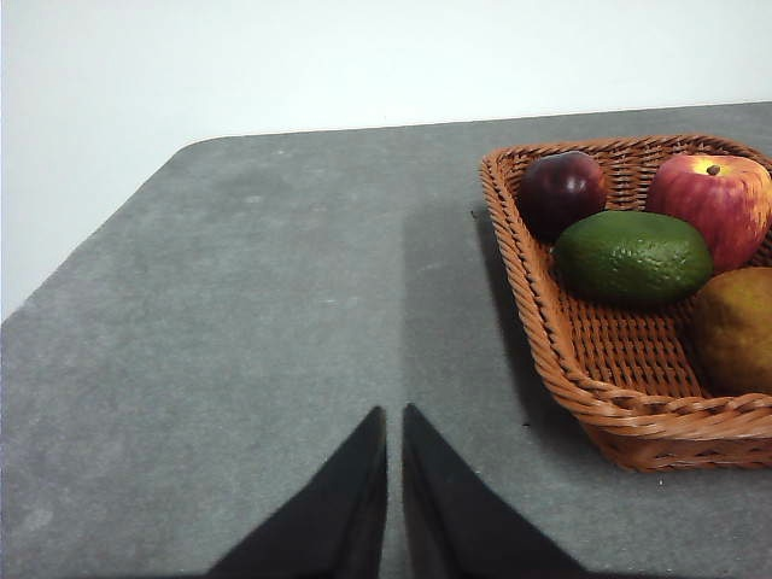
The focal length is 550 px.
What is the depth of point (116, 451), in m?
0.273
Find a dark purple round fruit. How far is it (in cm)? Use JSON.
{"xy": [563, 183], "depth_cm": 36.7}
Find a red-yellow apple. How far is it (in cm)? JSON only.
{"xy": [719, 193], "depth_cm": 31.5}
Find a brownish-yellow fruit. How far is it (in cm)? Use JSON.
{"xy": [732, 308], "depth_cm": 24.8}
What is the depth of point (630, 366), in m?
0.283
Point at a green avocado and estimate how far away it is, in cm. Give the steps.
Location: (620, 258)
Opposite edges: (632, 211), (632, 305)
Apparent size = 305 - 211 = 94 px
Real size ≈ 5.4 cm
Distance = focal length · real size / apparent size = 550 · 5.4 / 94 = 31.6 cm
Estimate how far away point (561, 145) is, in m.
0.427
